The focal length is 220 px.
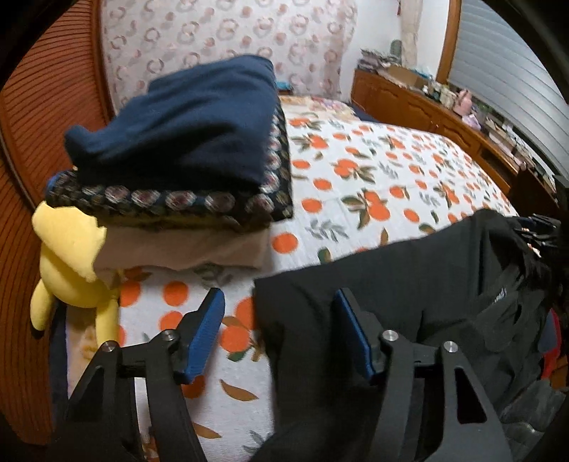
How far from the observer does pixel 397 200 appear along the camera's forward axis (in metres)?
0.220

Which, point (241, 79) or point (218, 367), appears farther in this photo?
point (241, 79)

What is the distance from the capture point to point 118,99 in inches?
47.82

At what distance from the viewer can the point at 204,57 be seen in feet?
4.035

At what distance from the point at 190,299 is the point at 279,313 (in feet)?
0.199

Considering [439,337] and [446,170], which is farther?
[446,170]

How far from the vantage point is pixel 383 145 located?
30.1 centimetres

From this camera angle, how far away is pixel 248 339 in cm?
12.3

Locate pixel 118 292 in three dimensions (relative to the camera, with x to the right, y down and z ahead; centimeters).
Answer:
(-12.4, 3.9, 13.2)

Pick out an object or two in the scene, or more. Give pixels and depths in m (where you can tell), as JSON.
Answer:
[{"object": "black garment", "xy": [409, 291], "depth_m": 0.131}, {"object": "yellow plush toy", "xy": [68, 263]}]

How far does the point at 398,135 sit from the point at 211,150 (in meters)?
0.377

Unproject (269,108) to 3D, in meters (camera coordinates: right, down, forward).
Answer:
(-0.008, -0.090, 0.132)

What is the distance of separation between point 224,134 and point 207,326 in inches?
3.81

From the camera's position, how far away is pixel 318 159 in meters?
0.252

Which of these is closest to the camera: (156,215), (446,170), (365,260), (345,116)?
(156,215)

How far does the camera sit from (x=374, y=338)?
74 millimetres

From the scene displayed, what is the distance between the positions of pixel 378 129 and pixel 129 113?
14.96 inches

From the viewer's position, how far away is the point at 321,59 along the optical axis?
1.427 metres
